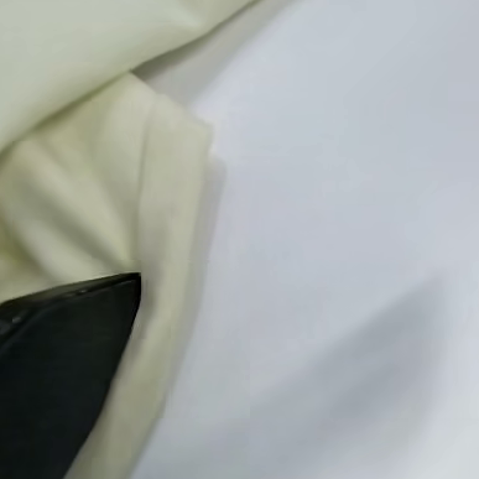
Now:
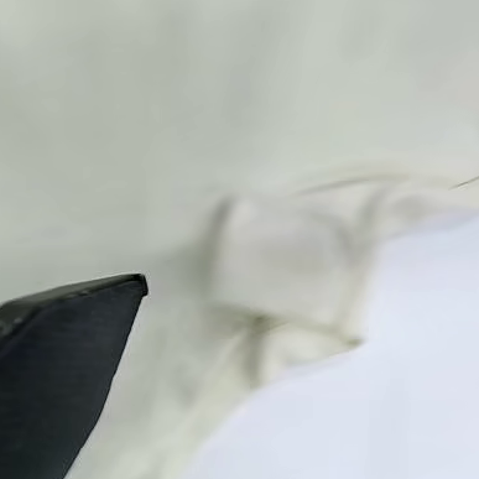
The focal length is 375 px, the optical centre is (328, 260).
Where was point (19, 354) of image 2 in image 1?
on the gripper
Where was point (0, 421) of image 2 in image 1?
on the gripper
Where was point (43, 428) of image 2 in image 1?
on the gripper
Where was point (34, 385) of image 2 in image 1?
on the gripper
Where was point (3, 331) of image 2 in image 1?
on the gripper
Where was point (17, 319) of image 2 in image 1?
on the gripper
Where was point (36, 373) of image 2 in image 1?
on the gripper
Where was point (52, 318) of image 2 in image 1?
on the gripper
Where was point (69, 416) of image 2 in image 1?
on the gripper
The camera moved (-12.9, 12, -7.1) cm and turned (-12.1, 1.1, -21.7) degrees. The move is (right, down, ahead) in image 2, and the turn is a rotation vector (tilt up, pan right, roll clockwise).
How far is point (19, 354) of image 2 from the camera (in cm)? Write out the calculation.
Same point in image 1: it moves with the camera, so can't triangulate
Depth by eye ~ 5.9 cm
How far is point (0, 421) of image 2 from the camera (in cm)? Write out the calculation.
Same point in image 1: it moves with the camera, so can't triangulate
Depth by eye ~ 5.6 cm
